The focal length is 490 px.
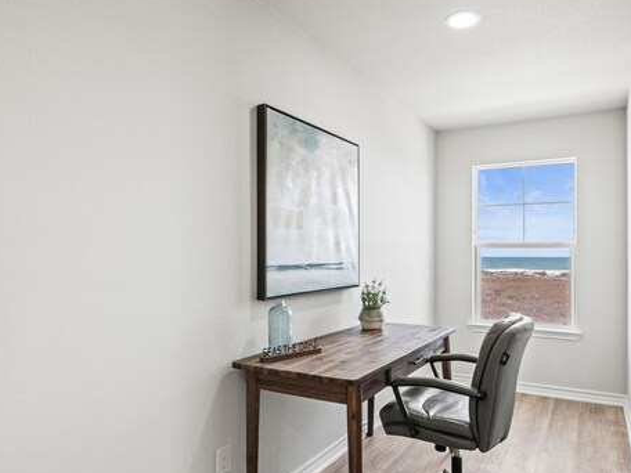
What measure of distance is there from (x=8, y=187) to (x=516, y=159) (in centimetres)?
406

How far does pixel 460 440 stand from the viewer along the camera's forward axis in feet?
6.76

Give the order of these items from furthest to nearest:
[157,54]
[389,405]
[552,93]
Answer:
[552,93] > [389,405] > [157,54]

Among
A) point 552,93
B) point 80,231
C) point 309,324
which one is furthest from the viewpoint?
point 552,93

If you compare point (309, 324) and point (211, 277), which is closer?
point (211, 277)

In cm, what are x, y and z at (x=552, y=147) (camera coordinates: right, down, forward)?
(212, -80, 426)

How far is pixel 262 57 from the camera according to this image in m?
2.46

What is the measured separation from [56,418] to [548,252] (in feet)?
13.2

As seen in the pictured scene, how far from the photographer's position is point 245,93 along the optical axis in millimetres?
2349

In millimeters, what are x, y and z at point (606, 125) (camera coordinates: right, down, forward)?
(2478, -946, 4023)

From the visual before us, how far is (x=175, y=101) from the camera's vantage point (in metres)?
2.00

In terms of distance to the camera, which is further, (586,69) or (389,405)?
(586,69)

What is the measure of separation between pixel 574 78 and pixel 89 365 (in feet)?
11.3

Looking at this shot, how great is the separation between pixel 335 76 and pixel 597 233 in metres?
2.68

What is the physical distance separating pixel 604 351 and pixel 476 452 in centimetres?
181

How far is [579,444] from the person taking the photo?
3.06 meters

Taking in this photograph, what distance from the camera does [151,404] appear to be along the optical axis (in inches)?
72.7

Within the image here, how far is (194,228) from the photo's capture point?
6.74 feet

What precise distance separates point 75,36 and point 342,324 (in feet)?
6.77

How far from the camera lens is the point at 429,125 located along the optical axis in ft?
15.0

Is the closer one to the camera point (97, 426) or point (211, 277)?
point (97, 426)

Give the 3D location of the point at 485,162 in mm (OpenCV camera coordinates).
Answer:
(1615, -702, 4561)

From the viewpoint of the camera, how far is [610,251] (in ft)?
13.1
